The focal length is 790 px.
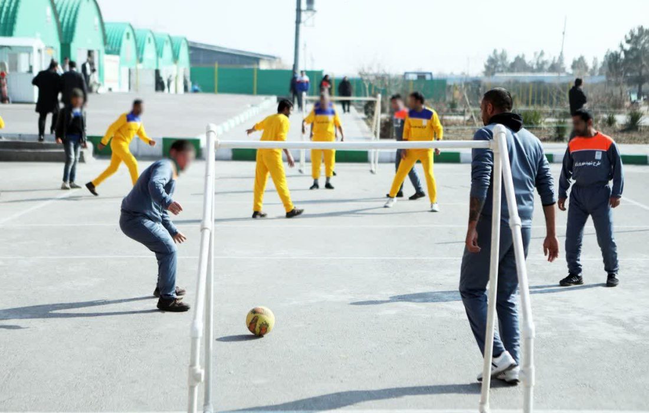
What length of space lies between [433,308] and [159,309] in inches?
87.7

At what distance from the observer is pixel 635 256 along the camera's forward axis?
338 inches

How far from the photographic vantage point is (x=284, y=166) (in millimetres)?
16984

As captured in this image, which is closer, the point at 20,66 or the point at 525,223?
the point at 525,223

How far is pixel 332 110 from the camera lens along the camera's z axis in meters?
13.6

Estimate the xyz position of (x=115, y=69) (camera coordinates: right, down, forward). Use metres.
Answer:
(-12.61, -8.26, 47.97)

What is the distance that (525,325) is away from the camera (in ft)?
11.9

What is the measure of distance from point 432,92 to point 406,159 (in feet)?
135

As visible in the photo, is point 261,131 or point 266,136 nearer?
point 266,136

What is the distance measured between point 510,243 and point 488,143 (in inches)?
27.9

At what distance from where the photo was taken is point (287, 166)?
17.0 m

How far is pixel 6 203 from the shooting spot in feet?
38.1

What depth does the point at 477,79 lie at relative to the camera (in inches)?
2053

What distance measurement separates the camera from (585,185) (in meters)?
7.32

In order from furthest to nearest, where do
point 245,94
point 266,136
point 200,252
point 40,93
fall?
point 245,94
point 40,93
point 266,136
point 200,252

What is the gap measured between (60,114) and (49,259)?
17.0 feet

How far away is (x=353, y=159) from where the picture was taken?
18.4 metres

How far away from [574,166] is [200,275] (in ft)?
15.8

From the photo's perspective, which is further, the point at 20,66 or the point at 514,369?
the point at 20,66

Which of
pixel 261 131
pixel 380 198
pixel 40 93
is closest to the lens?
pixel 380 198

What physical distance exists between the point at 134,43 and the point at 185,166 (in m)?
49.5

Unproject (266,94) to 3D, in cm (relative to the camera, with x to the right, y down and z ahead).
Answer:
(-440, -855, 6066)

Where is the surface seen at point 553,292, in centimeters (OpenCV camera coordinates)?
(203, 77, 704)
